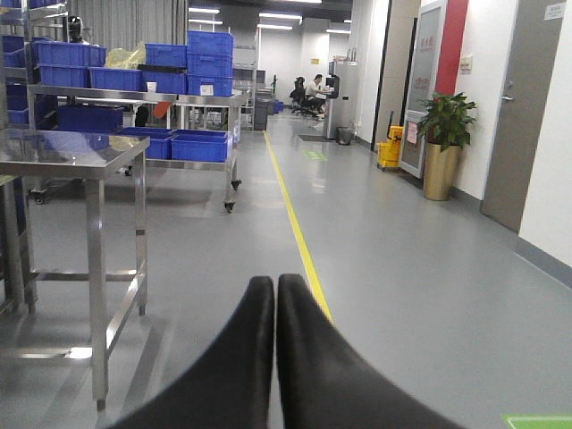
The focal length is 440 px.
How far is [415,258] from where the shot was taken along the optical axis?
2.694 m

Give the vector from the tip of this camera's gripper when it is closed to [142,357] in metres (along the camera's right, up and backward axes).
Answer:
(-0.498, -0.571, -1.515)

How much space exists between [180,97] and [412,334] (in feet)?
7.269

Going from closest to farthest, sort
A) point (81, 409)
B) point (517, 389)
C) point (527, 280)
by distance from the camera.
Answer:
point (81, 409) → point (517, 389) → point (527, 280)

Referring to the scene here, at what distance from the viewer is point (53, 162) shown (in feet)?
3.980

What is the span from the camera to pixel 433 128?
13.637 feet

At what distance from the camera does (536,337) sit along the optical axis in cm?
192.0

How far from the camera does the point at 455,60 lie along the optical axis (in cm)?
434.5

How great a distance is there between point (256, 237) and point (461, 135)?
2.267 m

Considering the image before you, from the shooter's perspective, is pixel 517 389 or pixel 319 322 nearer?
pixel 319 322

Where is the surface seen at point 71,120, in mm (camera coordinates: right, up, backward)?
(-1615, 587, -3483)

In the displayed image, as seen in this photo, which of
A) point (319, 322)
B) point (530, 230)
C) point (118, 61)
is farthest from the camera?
point (118, 61)

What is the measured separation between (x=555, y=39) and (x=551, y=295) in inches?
70.26

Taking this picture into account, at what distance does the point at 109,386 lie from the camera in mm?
1478

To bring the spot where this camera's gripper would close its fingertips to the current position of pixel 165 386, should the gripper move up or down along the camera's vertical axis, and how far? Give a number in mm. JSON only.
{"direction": "down", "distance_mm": 614}

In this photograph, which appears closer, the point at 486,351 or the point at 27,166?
the point at 27,166

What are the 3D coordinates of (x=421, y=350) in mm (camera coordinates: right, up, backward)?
(566, -615, -1753)

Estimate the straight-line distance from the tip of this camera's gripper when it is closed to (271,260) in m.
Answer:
2.484

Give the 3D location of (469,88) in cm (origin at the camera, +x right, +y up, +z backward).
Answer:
(178.1, 99.4, -413.4)

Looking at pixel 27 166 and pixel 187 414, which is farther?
pixel 27 166

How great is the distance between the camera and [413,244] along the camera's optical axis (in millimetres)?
2943

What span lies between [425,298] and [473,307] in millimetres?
219

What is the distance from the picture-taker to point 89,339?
1.715 metres

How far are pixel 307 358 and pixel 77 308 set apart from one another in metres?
2.081

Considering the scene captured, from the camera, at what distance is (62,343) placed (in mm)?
1680

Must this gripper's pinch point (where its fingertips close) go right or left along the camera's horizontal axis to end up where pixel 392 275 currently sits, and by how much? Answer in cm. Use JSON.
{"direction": "right", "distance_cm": 63.2}

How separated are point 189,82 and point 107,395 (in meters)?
2.379
